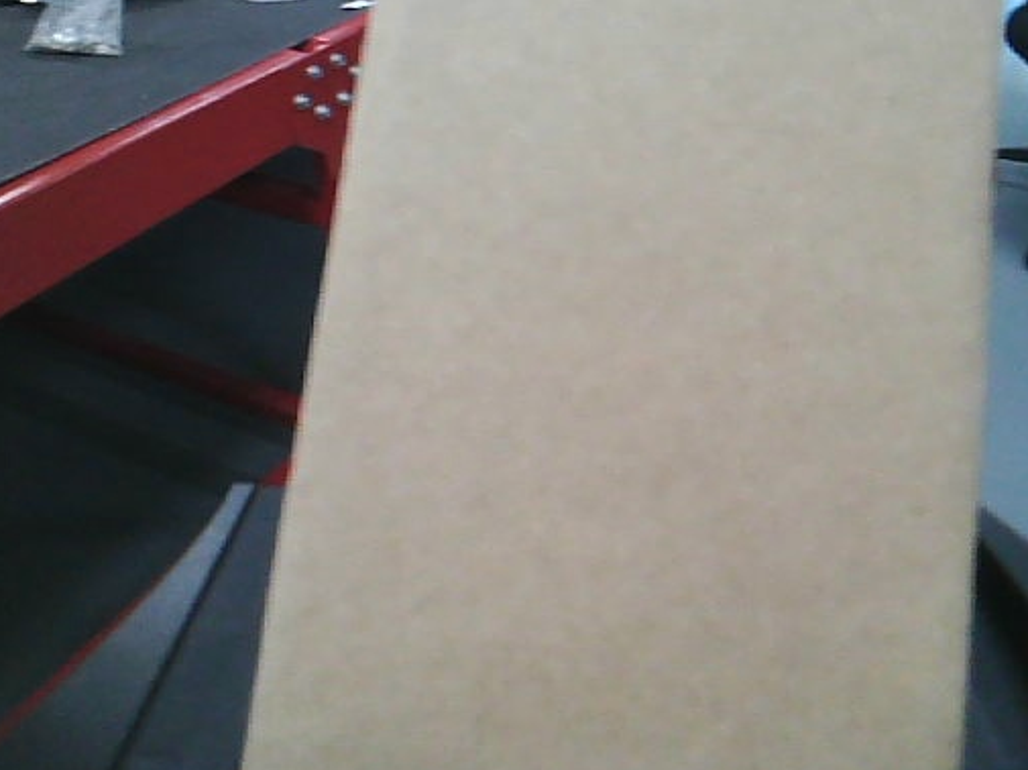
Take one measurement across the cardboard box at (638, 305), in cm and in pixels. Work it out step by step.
Physical size ≈ 5.1 cm
Edges: (323, 290), (984, 323)
Size in pixels = √((984 - 323)² + (323 - 290)²) = 662 px
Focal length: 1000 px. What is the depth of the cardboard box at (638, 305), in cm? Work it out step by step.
Distance from the camera = focal length × physical size / size in pixels = 1000 × 5.1 / 662 = 7.7 cm
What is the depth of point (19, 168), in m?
0.879
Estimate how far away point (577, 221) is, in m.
0.080
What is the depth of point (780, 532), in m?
0.075
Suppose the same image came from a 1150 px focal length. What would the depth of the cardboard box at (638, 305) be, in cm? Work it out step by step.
Distance from the camera = focal length × physical size / size in pixels = 1150 × 5.1 / 662 = 8.9 cm
